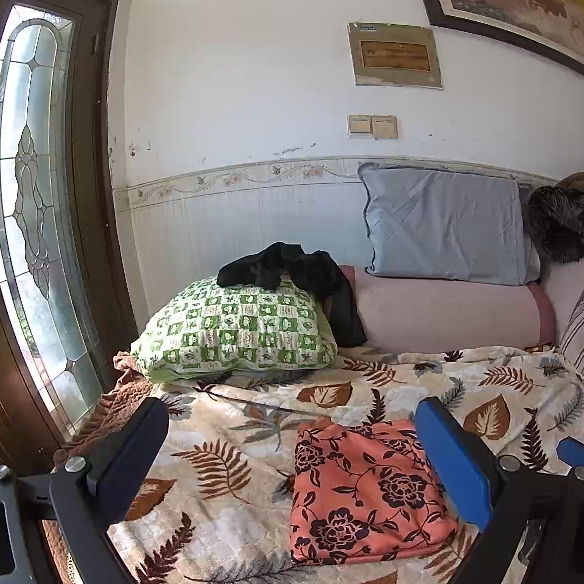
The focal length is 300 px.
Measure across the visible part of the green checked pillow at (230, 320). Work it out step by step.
Physical span: about 22.1 cm
Edge pixels: (228, 287), (235, 369)
Apparent span = sqrt((235 - 228)^2 + (369 - 287)^2) = 82 px
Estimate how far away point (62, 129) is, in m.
0.70
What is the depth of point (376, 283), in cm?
90.0
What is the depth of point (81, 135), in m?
0.81
